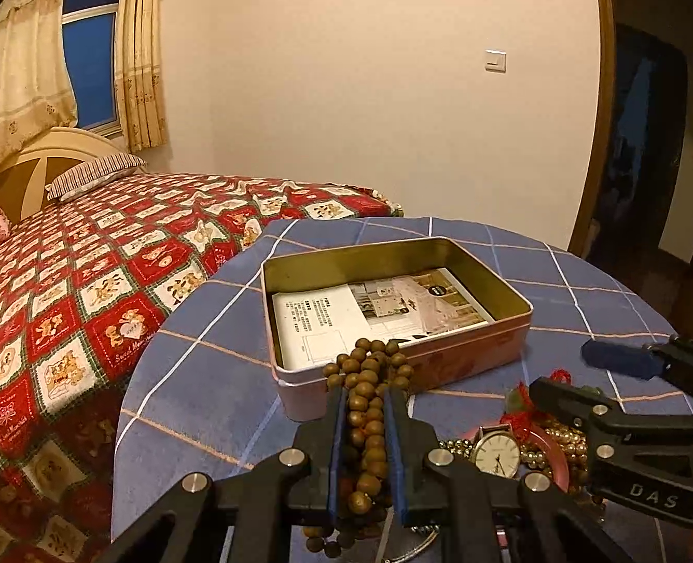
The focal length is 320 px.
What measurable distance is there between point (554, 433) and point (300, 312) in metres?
0.231

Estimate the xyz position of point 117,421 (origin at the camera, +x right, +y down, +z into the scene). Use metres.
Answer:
(-0.257, 0.146, 0.260)

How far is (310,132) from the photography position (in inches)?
65.41

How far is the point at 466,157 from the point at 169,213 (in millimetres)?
1175

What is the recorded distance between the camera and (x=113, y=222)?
2.092 ft

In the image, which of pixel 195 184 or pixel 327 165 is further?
pixel 327 165

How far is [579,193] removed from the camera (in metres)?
1.010

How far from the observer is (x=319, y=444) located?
0.270ft

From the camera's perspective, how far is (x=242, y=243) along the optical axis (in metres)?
0.437

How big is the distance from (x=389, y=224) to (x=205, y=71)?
7.807 ft

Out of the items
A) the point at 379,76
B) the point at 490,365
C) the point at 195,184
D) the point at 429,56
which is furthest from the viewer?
the point at 379,76

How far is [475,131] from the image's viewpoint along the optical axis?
1174mm

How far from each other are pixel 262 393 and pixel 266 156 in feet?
6.567

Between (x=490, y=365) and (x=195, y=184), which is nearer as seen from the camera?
(x=490, y=365)

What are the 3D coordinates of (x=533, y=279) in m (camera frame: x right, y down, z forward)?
(0.226, -0.007, 0.341)

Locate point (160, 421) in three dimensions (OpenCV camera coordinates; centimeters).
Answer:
(-12.9, 9.2, 17.6)

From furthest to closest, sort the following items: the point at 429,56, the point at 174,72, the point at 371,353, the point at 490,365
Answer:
the point at 174,72
the point at 429,56
the point at 490,365
the point at 371,353

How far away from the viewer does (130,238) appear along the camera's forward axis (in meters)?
0.480

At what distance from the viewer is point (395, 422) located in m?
0.090

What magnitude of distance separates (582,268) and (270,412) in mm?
425

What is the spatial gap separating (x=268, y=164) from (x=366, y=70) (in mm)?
915

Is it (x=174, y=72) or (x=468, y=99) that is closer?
(x=468, y=99)

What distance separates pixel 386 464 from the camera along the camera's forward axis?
0.303ft
